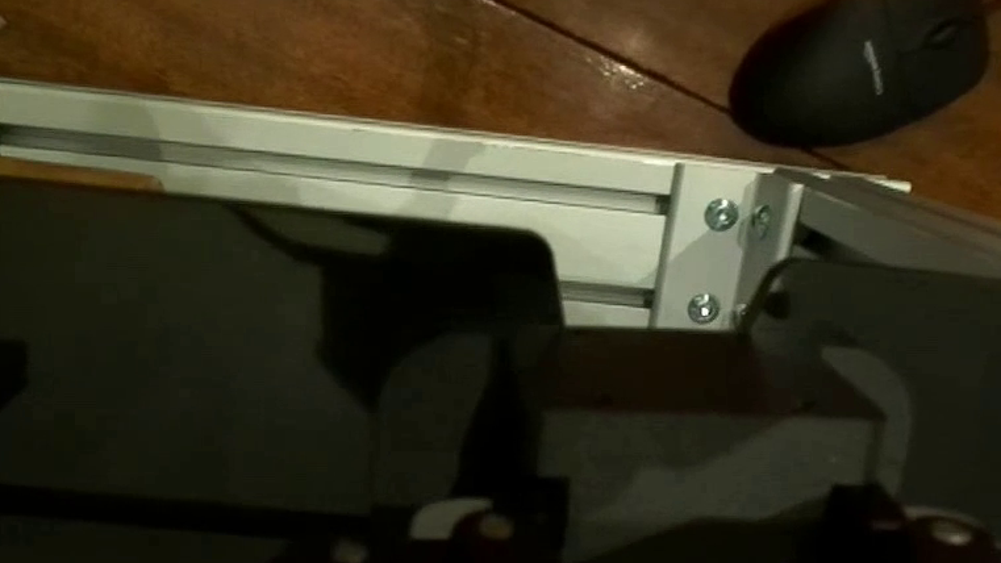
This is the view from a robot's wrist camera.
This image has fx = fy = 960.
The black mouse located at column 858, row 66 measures 0.059 m across.
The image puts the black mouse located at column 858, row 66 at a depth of 0.397 m.
